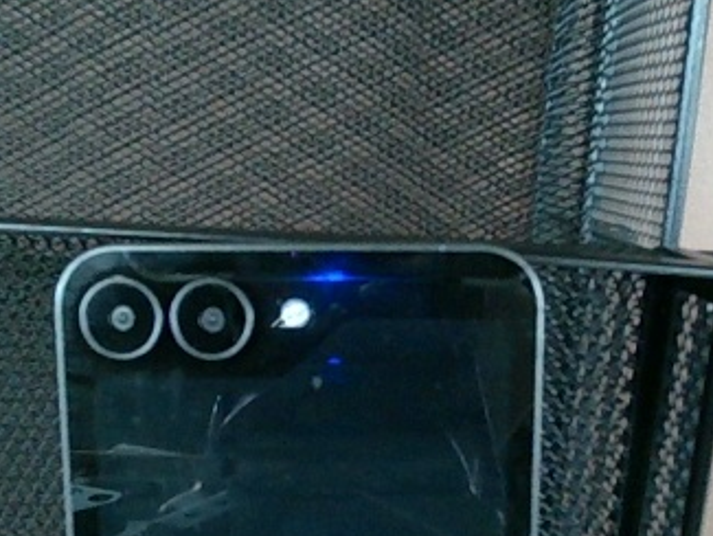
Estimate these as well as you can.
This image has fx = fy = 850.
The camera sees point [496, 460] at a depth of 13.4 cm.
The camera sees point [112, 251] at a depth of 13.1 cm.
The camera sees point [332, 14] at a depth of 28.4 cm.
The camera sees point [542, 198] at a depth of 29.0 cm.
